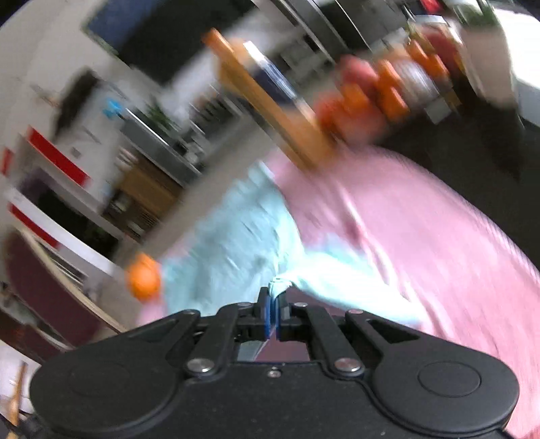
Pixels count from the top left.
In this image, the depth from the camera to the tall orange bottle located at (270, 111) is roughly 34.5 cm.
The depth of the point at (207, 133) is 215.0 cm.
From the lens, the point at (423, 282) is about 21.8 cm away.
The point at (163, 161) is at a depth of 213.9 cm.
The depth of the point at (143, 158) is 206.7 cm.
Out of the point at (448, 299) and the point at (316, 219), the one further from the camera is the point at (316, 219).
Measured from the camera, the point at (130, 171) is 197.1 cm away.
